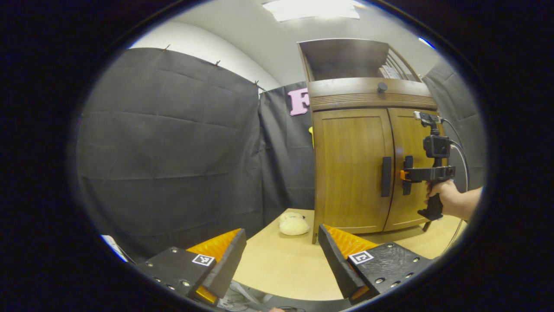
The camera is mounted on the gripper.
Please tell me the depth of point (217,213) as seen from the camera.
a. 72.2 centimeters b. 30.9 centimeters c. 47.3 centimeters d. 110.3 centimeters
d
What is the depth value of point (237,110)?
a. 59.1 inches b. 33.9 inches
a
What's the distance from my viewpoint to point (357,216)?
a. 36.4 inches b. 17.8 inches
b
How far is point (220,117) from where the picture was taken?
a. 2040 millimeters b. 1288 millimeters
b
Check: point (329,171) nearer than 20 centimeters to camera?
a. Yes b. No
b
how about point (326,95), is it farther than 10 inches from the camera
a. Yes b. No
a
